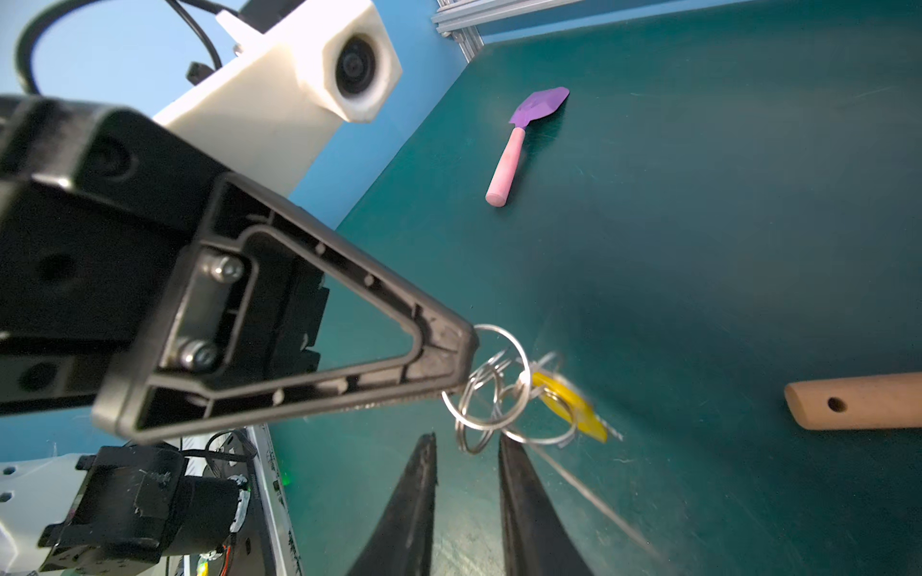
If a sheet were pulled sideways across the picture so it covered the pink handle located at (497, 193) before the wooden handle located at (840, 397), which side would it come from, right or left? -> left
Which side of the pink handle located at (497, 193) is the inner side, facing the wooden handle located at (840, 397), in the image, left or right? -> right
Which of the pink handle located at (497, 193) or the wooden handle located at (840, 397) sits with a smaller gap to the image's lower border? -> the wooden handle
